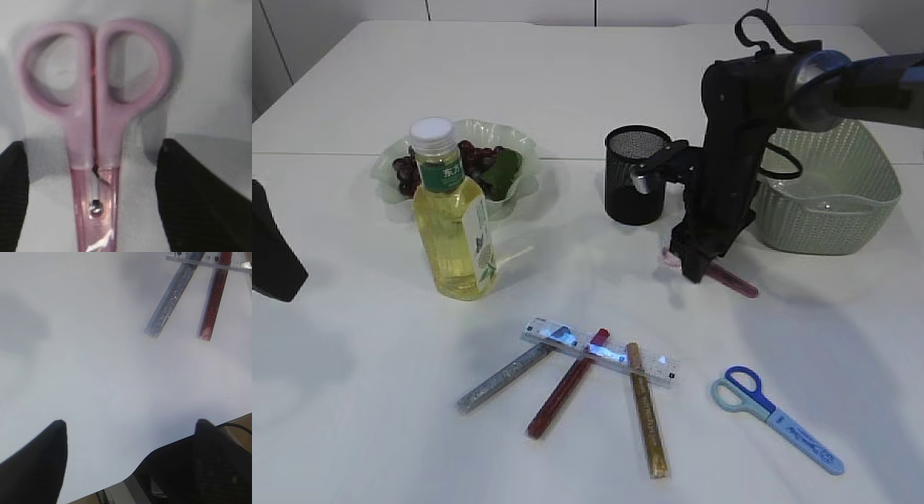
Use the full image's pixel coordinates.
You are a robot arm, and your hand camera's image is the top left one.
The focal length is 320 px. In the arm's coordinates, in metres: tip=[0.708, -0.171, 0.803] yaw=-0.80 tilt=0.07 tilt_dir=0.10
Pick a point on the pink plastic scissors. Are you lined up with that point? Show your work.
Pink plastic scissors: pixel (95, 100)
Spot straight below the gripper: (91, 148)
Gap right in the picture ≈ 0.001 m
Gap up in the picture ≈ 0.018 m
Picture right, in the arm's axes = (cos(yaw), sin(yaw)) = (cos(-0.80), sin(-0.80)) = (0.697, -0.717)
Picture up, in the arm's axes = (-sin(yaw), cos(yaw)) = (0.717, 0.697)
Move = gap right × picture right + gap up × picture up = 0.001 × (0.697, -0.717) + 0.018 × (0.717, 0.697) = (0.014, 0.012) m
Goal = tip + move = (0.708, -0.171) + (0.014, 0.012) = (0.722, -0.159) m
Length of the move = √(0.014² + 0.012²) = 0.018 m
Lined up (within 0.02 m)? 0.018 < 0.02, so yes
